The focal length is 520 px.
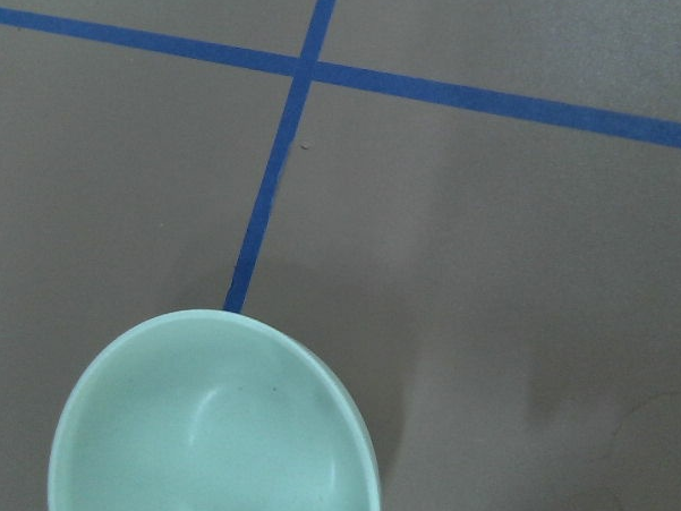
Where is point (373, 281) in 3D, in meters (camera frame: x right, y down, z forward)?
(0.015, 0.012, 0.239)

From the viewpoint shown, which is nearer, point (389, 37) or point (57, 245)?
point (389, 37)

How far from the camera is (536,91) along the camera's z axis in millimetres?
226

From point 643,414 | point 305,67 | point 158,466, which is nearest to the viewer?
point 643,414

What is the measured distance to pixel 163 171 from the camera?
277 millimetres

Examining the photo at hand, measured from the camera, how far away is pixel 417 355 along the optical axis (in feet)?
0.75

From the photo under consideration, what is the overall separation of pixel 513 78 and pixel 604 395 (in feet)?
0.45

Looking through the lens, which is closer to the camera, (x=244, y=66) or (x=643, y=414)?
(x=643, y=414)

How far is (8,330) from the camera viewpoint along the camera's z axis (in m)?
0.30

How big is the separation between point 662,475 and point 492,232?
4.48 inches

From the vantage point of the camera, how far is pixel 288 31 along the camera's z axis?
264mm

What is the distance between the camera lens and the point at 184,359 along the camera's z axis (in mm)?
224

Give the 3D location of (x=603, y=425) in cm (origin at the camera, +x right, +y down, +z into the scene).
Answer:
(10.4, 6.7, 20.6)

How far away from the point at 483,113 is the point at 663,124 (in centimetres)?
7.1

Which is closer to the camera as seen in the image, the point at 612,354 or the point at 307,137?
the point at 612,354

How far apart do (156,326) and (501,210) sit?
0.15 meters

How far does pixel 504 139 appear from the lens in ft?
0.75

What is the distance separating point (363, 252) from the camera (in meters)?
0.24

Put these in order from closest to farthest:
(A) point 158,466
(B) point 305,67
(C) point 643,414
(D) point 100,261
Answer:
(C) point 643,414 < (A) point 158,466 < (B) point 305,67 < (D) point 100,261

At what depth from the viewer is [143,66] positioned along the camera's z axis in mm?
288

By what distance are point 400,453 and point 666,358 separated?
4.48 inches

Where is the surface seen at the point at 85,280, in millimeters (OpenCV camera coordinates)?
(-139, 14, 285)

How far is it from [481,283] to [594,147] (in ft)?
0.24
